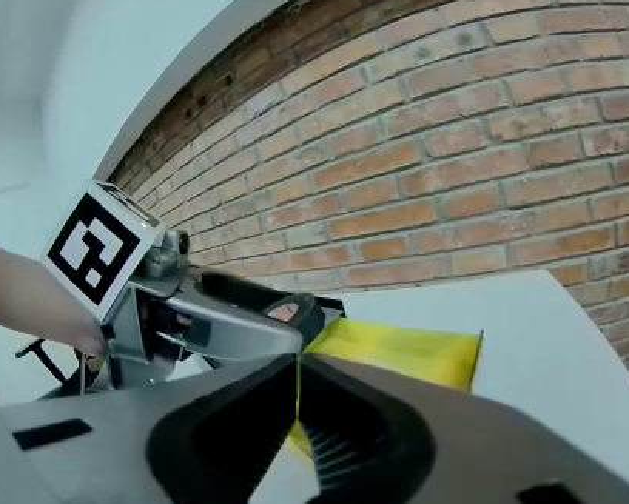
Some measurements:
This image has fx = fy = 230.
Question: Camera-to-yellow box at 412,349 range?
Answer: 0.287 meters

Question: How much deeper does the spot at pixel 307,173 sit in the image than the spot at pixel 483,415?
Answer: 0.447 meters

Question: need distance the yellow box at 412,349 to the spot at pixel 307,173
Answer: 0.400 meters

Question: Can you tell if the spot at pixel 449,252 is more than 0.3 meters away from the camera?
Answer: yes

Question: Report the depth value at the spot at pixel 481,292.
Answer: 0.372 meters

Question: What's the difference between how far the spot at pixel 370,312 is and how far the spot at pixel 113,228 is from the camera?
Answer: 0.343 meters

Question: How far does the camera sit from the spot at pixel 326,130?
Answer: 0.450 meters

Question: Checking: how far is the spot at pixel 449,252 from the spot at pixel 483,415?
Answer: 0.429 meters

